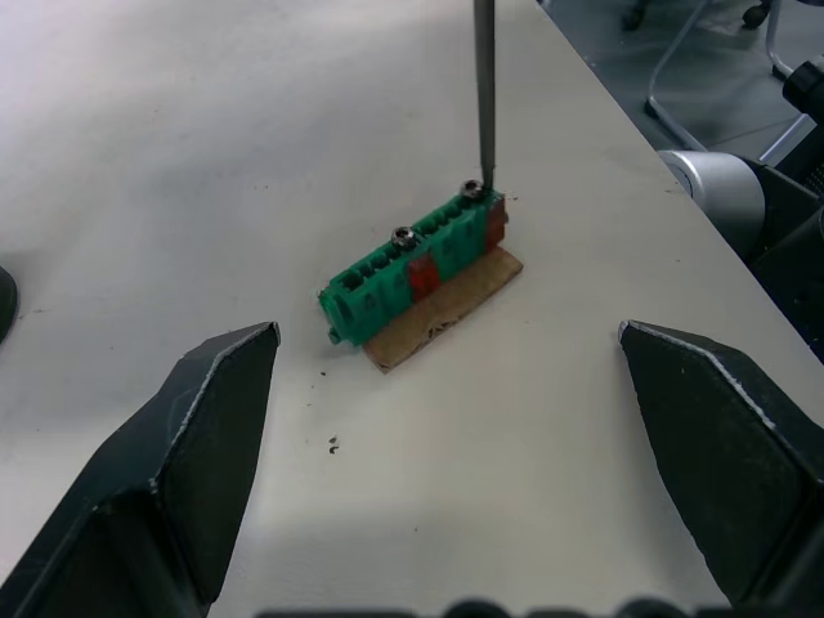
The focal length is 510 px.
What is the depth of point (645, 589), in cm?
8.0
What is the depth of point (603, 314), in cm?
11.2
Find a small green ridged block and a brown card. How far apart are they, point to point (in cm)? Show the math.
Small green ridged block: at (374, 290), depth ≈ 10.6 cm
Brown card: at (456, 299), depth ≈ 11.8 cm
Offset in the image plane ≈ 1.8 cm
Depth offset = 11.8 - 10.6 = 1.2 cm
Straight-line distance = √(offset in the image plane² + depth offset²) = √(1.8² + 1.2²) = 2.2 cm
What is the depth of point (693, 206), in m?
0.13
